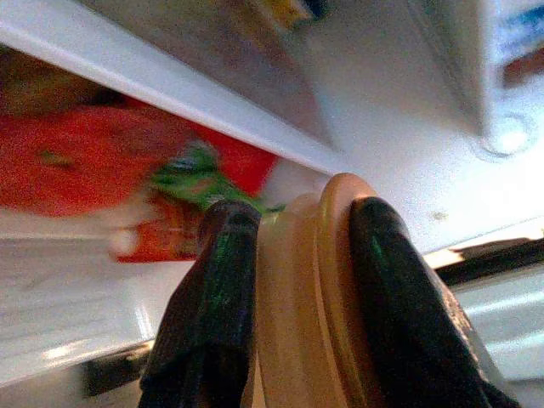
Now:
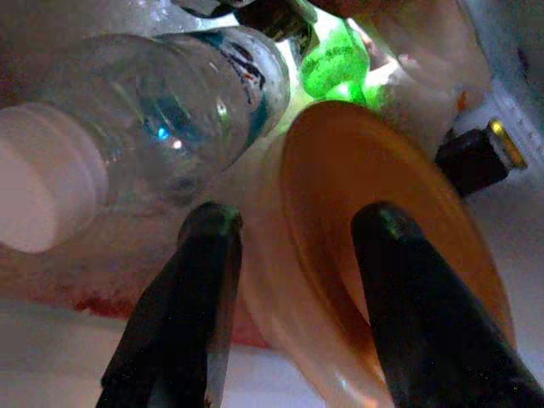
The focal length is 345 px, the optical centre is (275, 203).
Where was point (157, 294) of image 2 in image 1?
on the gripper
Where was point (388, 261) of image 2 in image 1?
on the gripper
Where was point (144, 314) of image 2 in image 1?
on the gripper
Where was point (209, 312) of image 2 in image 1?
on the gripper
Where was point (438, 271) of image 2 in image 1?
on the gripper
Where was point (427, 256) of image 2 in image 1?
on the gripper
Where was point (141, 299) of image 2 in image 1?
on the gripper
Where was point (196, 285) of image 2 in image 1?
on the gripper
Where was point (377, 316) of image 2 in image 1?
on the gripper
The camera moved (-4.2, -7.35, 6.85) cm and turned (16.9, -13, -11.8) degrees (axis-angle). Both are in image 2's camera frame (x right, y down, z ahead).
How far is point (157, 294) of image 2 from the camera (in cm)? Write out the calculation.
In image 1: it moves with the camera, so can't triangulate
Estimated depth ~ 6.5 cm
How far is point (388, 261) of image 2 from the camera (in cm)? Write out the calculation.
In image 1: it moves with the camera, so can't triangulate
Estimated depth ~ 7.7 cm
